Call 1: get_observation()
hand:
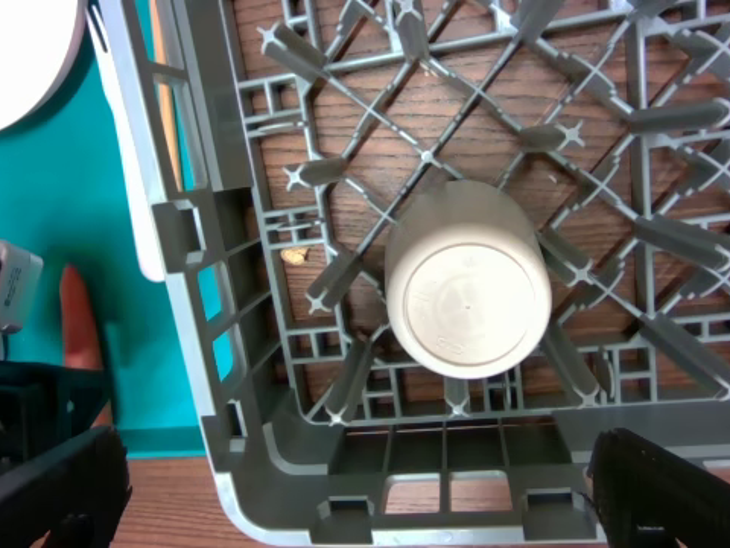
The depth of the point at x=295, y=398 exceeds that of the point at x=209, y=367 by nine centimetres.
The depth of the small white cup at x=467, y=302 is seventeen centimetres.
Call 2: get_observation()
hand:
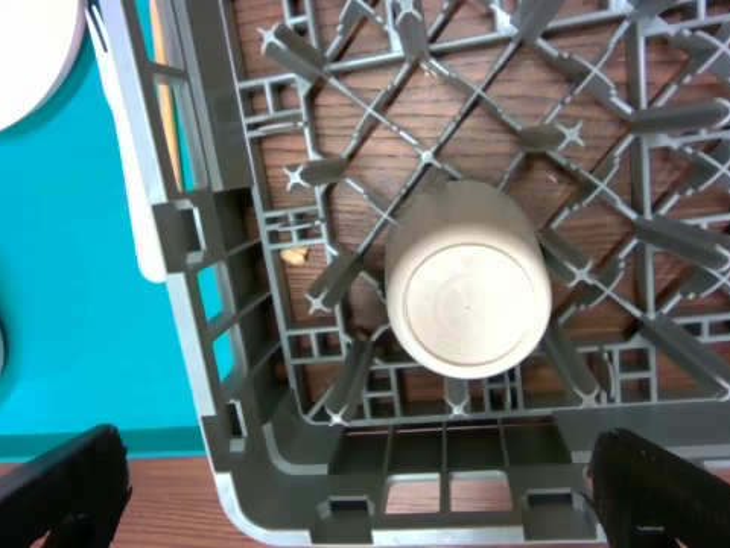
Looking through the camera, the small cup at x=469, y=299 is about seventeen centimetres away.
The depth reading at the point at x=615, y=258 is twenty-six centimetres.
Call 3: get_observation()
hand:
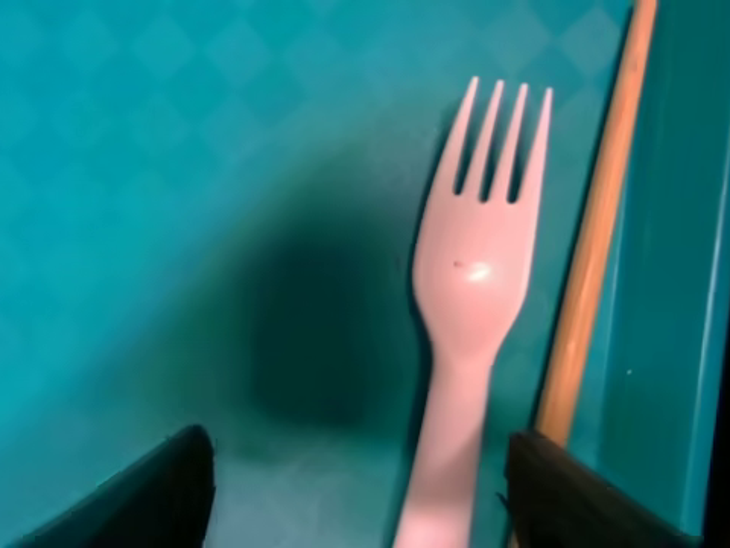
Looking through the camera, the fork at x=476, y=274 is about eleven centimetres away.
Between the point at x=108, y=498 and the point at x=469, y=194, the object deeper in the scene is the point at x=469, y=194.
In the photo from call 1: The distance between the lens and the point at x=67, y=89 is twenty-nine centimetres.
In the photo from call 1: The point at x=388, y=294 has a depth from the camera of eighteen centimetres.
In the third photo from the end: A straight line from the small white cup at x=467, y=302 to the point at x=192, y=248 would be twelve centimetres long.
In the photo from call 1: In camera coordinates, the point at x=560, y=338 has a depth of twenty-five centimetres.
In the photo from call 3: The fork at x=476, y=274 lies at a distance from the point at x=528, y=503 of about five centimetres.
